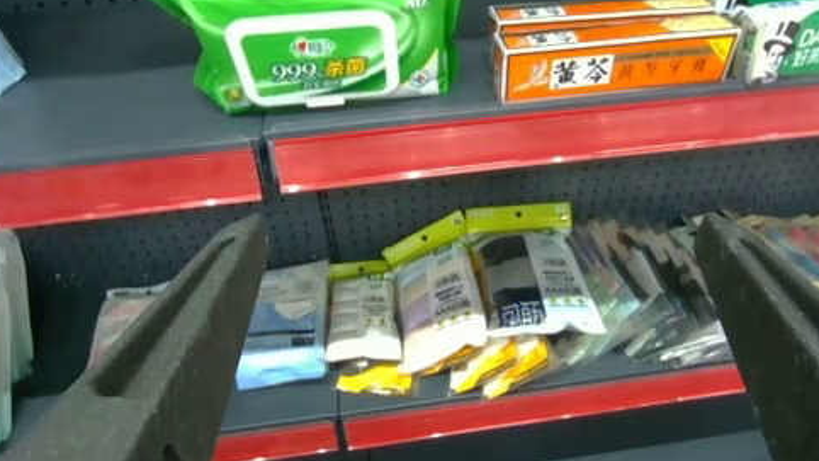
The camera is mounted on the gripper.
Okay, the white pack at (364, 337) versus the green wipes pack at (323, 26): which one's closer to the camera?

The green wipes pack

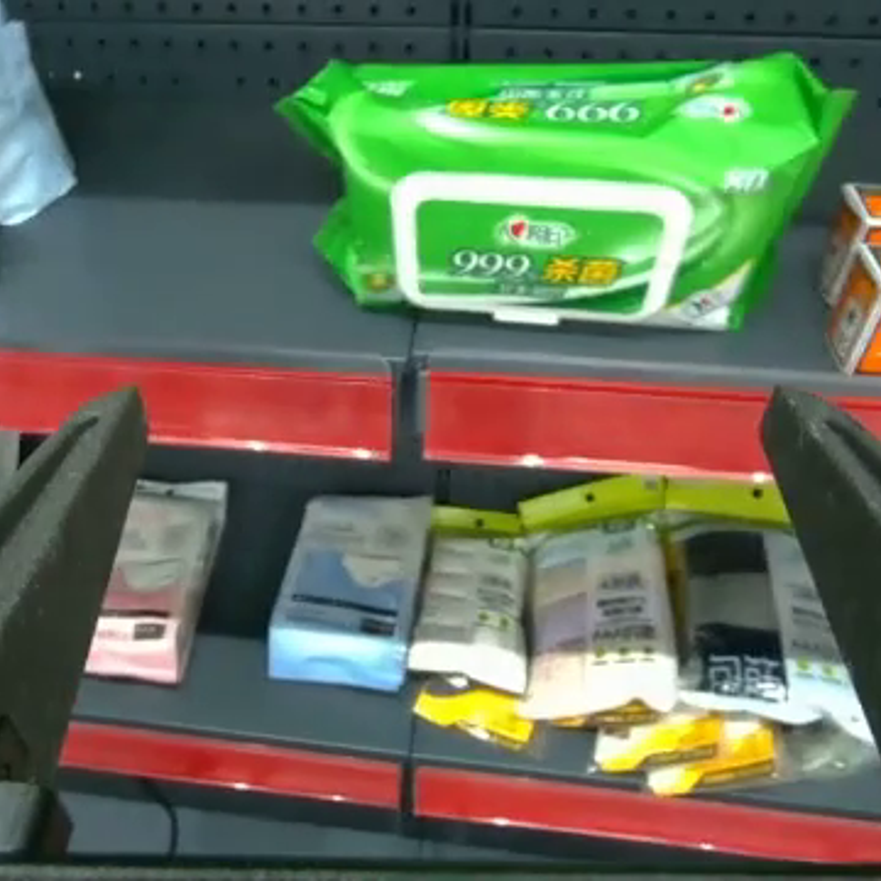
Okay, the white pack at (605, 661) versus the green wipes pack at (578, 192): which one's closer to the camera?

The green wipes pack

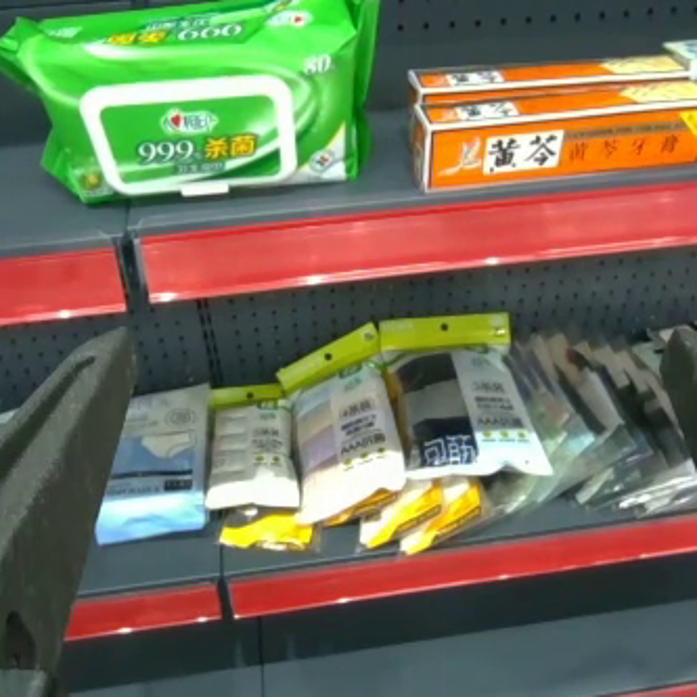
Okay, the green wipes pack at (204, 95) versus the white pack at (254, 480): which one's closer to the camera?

The green wipes pack

